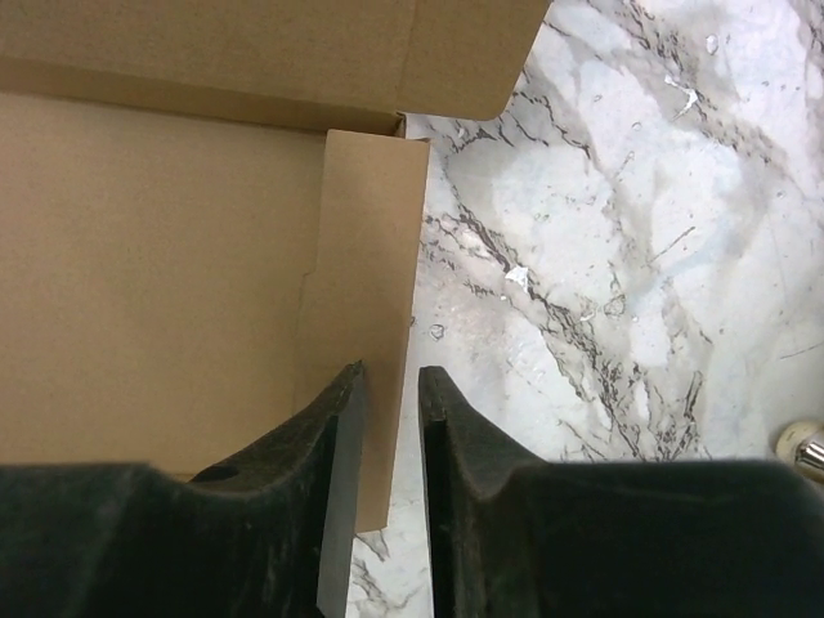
The box at 213,187 is on the left or the right of the end effector? Easy: left.
The box at 213,187 — how far ahead of the fingertips along the approach axis? A rough figure will do. About 58 mm along the axis.
